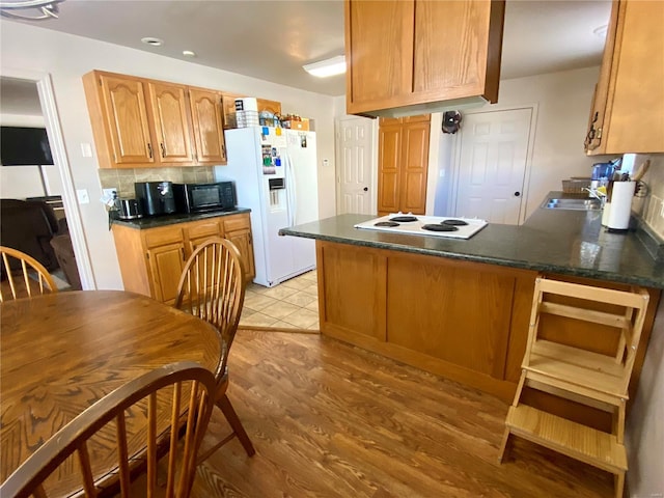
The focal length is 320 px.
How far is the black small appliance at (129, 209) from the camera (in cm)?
293.6
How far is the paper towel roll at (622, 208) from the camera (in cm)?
182.8
